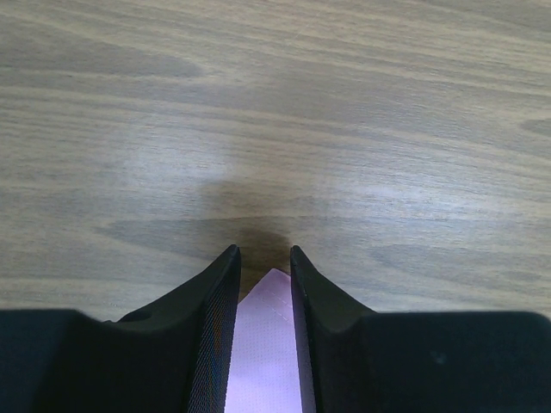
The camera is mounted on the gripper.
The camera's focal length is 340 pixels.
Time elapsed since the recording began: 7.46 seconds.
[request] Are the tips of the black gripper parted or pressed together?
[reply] The tips of the gripper are parted.
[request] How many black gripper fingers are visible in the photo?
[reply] Two fingers.
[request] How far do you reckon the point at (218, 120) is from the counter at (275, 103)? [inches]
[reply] 1.0
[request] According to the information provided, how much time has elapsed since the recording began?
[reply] A total of 7.46 seconds has elapsed since the recording began.
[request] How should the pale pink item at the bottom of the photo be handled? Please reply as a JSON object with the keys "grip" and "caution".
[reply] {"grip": "Hold it gently, using light and even pressure.", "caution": "Avoid crushing or bending its pointed corner."}
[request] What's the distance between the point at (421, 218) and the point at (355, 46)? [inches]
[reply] 3.3
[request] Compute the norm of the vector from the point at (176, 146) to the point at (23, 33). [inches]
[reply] 2.9
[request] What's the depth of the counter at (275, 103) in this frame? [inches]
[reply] 5.7
